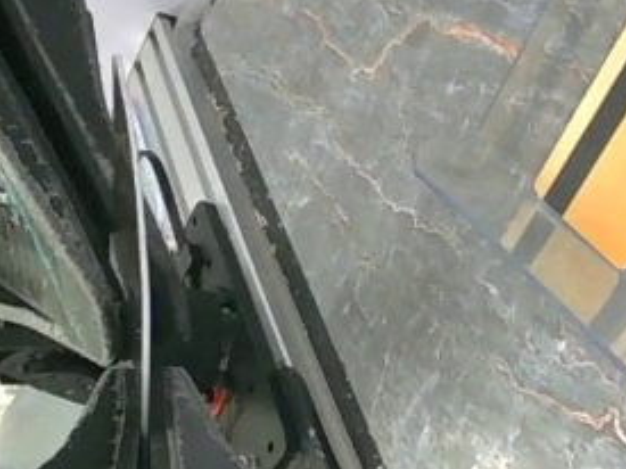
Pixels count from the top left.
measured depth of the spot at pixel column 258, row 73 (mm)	619
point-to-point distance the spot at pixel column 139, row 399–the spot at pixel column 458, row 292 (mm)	318
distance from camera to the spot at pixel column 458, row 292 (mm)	431
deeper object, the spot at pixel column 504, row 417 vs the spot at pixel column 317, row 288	spot at pixel column 317, row 288
